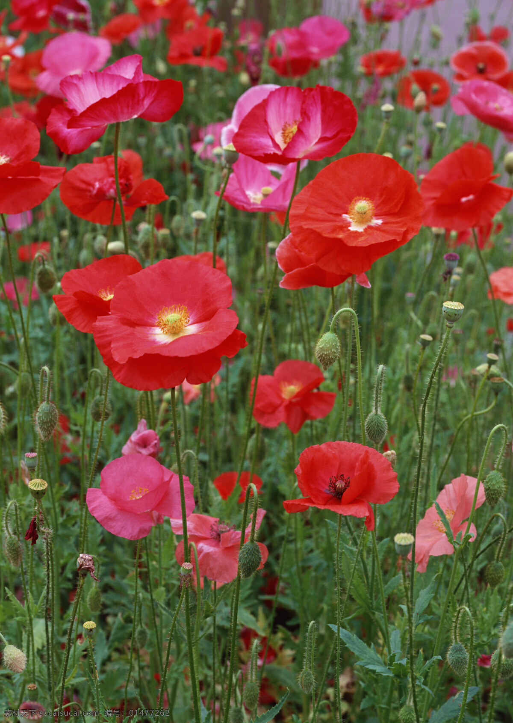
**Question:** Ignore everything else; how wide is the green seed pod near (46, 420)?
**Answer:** 0.5 in

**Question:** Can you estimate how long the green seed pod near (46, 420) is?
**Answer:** 0.8 in

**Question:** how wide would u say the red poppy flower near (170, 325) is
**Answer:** 2.6 in

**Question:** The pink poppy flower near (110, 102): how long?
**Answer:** 2.9 in

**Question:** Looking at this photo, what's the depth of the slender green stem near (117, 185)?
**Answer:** 22.3 in

